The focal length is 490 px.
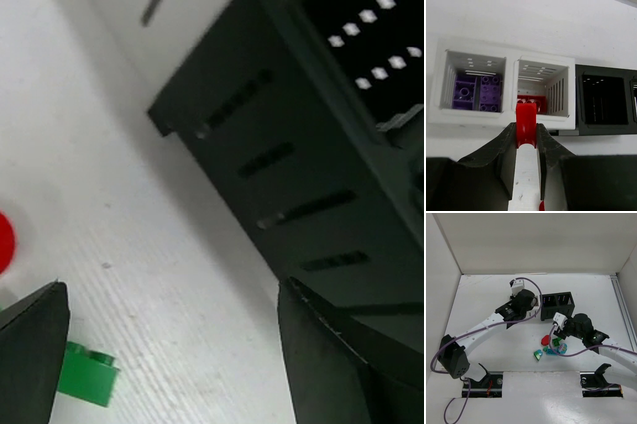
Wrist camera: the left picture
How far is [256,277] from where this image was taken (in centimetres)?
31.4

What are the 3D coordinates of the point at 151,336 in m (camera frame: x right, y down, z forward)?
(-0.035, 0.072, 0.277)

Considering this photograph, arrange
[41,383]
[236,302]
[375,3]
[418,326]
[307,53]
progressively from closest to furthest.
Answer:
[41,383]
[307,53]
[418,326]
[375,3]
[236,302]

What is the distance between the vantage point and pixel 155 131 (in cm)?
30.5

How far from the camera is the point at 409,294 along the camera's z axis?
22.2 centimetres

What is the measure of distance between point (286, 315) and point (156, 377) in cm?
16.1

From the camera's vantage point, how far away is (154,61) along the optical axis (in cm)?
28.7

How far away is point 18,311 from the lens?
0.369ft

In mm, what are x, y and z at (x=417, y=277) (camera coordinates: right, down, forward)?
(88, 28, 212)

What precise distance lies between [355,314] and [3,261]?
0.181 metres

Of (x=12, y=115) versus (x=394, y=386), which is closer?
(x=394, y=386)

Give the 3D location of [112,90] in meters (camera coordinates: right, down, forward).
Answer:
(-0.061, -0.074, 0.299)

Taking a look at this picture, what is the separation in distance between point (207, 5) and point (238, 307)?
17.4 cm

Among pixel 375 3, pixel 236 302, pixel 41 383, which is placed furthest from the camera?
pixel 236 302

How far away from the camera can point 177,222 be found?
11.76 inches

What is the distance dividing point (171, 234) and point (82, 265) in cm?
5.7

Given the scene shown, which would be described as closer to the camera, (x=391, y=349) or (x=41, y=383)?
(x=391, y=349)

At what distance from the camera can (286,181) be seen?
24.1 cm

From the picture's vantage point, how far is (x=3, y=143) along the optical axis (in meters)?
0.264

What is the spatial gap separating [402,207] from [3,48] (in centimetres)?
22.9

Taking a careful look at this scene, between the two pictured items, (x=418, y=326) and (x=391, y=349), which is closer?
(x=391, y=349)

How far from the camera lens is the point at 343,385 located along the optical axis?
8.6cm

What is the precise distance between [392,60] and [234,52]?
0.099 meters
